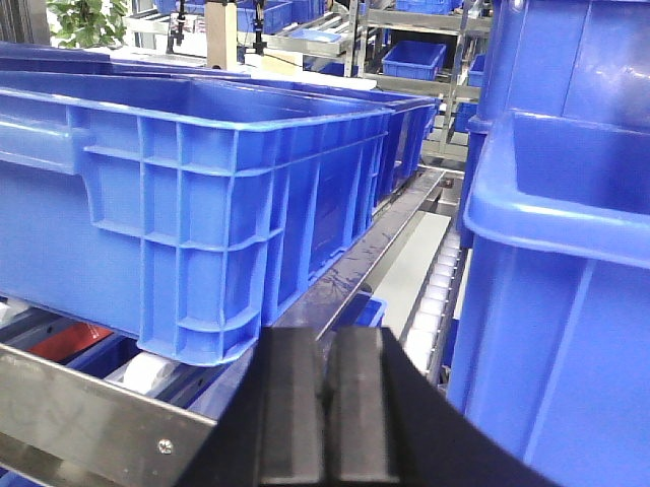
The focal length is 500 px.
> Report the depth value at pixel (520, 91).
about 615 millimeters
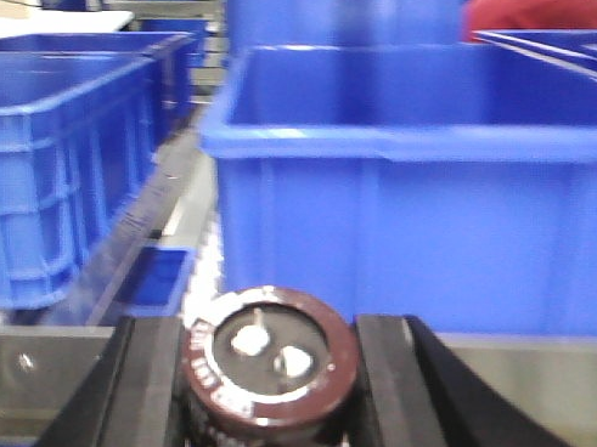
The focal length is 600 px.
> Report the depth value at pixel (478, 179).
about 397 millimeters
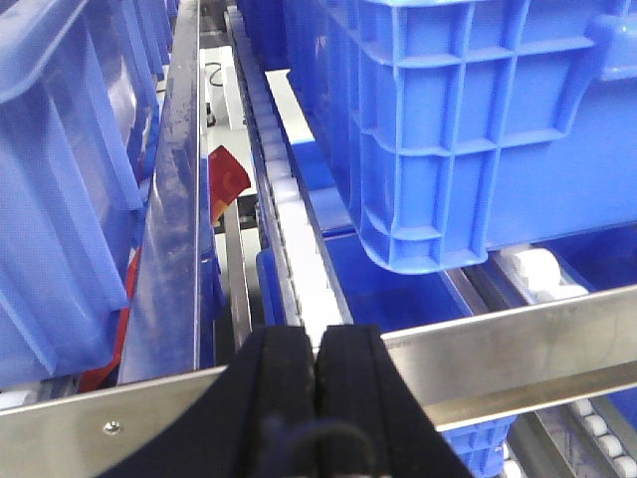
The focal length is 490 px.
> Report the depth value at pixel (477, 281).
about 368 millimeters
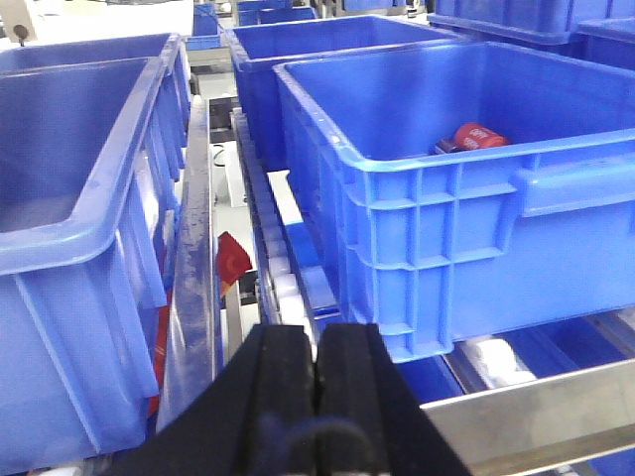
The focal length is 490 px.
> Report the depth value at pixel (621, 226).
about 359 millimeters
